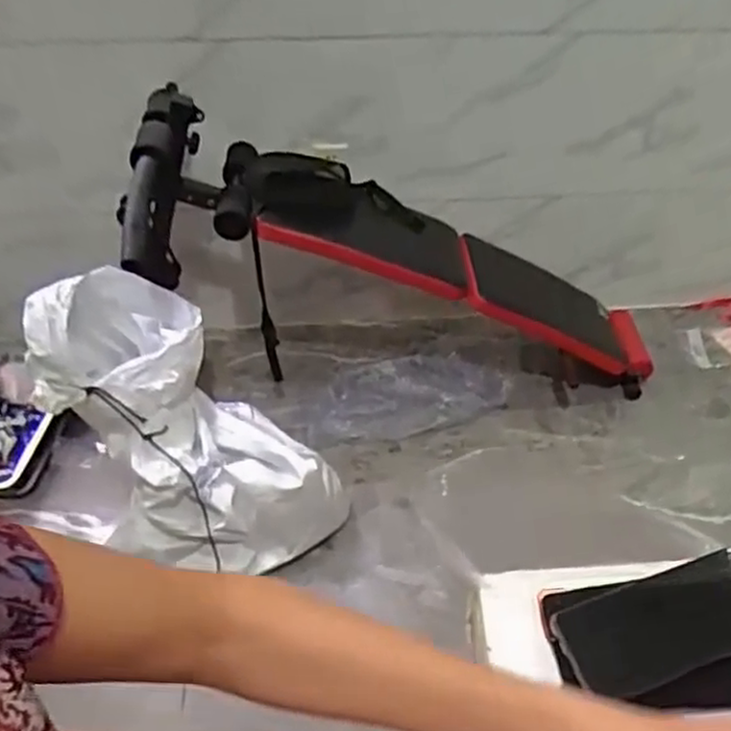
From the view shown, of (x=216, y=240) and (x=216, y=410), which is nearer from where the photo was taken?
(x=216, y=410)

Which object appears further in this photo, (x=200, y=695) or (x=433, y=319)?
(x=433, y=319)

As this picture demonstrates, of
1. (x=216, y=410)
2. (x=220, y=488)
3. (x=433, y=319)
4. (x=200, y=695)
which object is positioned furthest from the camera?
(x=433, y=319)

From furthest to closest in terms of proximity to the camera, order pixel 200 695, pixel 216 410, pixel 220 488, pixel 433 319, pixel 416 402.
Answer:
pixel 433 319 → pixel 416 402 → pixel 216 410 → pixel 220 488 → pixel 200 695

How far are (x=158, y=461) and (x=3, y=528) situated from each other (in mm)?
1214

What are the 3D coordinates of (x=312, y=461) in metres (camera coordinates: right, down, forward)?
(-0.110, 0.205, 1.538)

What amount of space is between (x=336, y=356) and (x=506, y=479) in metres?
0.588

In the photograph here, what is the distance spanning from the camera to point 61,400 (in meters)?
1.422

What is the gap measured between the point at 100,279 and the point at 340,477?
0.685 m

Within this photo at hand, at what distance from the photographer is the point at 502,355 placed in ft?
6.541

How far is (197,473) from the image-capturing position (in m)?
1.480

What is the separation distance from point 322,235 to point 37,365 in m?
0.621

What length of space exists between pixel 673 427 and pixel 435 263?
2.461 ft

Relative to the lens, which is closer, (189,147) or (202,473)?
(202,473)

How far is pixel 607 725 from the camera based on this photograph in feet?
1.170

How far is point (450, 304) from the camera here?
2.029 meters

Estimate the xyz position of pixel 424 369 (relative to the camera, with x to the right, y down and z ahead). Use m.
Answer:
(0.156, 0.012, 1.910)

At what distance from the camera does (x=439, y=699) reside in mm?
380

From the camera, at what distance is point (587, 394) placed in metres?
1.849

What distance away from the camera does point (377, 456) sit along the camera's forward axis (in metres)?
1.732

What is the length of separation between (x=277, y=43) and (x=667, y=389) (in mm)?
1242

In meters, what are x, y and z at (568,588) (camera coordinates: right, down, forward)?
(0.164, 0.180, 0.561)

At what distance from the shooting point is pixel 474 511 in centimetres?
169.9
